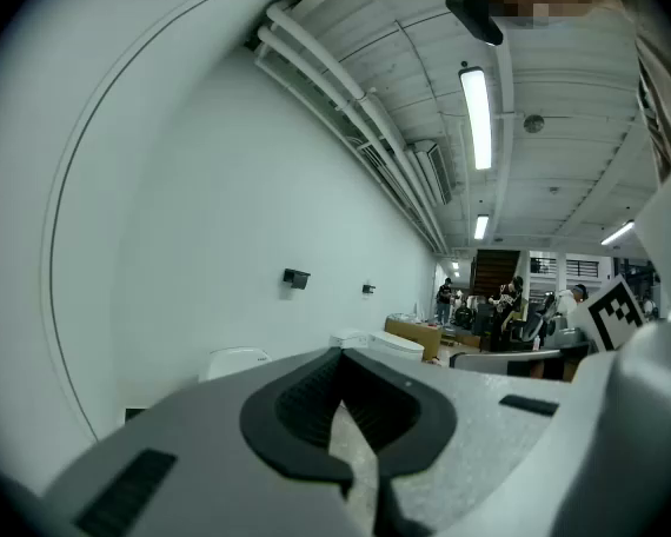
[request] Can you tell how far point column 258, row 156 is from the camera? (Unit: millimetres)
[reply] ~1067 millimetres
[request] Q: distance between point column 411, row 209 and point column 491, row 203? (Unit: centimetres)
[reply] ~159 centimetres
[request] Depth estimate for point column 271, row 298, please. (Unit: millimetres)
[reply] ~1256 millimetres
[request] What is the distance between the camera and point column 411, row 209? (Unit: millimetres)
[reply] ~3074 millimetres
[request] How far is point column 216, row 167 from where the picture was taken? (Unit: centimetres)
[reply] ~88 centimetres
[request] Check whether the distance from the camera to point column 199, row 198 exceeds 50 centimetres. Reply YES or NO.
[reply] YES
